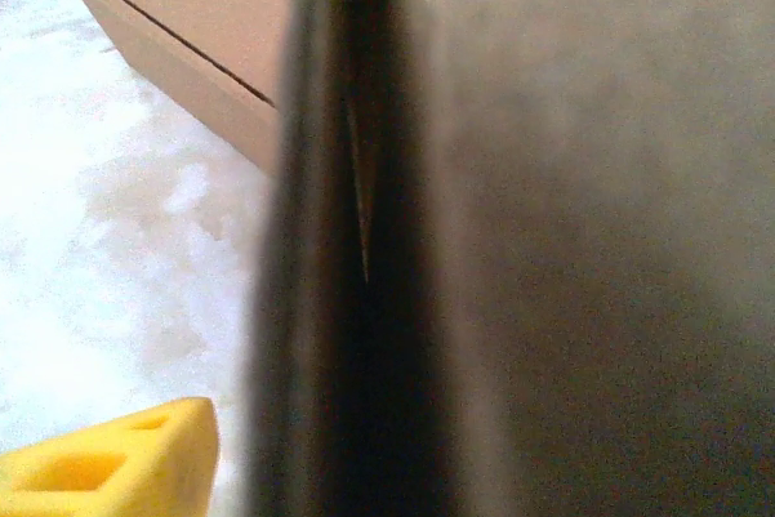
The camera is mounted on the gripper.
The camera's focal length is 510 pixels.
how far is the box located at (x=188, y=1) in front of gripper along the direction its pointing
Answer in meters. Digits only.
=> 0.142
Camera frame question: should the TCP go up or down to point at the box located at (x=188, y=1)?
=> up
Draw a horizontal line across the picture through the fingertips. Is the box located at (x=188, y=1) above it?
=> yes
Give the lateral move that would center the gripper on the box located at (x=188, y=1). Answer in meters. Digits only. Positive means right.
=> -0.064
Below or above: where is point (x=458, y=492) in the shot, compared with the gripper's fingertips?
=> below
